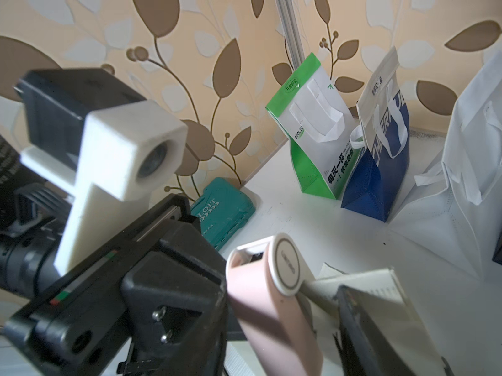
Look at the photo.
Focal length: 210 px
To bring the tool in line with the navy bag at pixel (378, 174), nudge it right.
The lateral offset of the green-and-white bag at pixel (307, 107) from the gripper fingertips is 5.7 cm right.
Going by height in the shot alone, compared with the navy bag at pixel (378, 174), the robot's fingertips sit lower.
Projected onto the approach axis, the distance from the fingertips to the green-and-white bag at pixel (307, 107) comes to 42.5 cm.
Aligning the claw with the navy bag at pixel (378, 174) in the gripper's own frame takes 17.9 cm right and 7.1 cm down.
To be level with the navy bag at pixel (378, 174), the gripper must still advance 29.6 cm.
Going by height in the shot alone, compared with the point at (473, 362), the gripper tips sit higher.
